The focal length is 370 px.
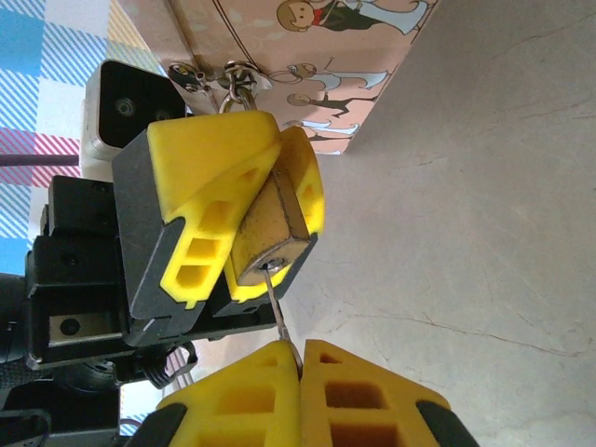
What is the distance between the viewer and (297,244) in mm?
101

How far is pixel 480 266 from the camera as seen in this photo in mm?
157

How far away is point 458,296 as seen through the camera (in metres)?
0.165

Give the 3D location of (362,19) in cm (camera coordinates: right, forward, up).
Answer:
(2.0, 10.3, 5.8)

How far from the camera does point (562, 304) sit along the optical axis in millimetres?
128

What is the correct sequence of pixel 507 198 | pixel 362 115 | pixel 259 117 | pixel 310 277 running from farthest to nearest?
pixel 310 277, pixel 362 115, pixel 507 198, pixel 259 117

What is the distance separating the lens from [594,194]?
122mm

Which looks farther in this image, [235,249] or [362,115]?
[362,115]

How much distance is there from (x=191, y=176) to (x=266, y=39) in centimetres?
5.0

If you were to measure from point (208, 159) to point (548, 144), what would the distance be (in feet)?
0.413

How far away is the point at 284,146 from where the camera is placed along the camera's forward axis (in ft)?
0.377

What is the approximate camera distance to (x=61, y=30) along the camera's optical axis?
585mm

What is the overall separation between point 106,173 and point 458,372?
0.186 m

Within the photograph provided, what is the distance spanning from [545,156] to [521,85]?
0.033 m

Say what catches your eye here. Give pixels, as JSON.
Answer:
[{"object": "thin grey key", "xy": [279, 319]}]

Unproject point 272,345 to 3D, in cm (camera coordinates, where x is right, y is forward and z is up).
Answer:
(-0.5, 8.8, -2.9)

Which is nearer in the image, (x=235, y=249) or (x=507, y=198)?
(x=235, y=249)

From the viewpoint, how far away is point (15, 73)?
1.855ft
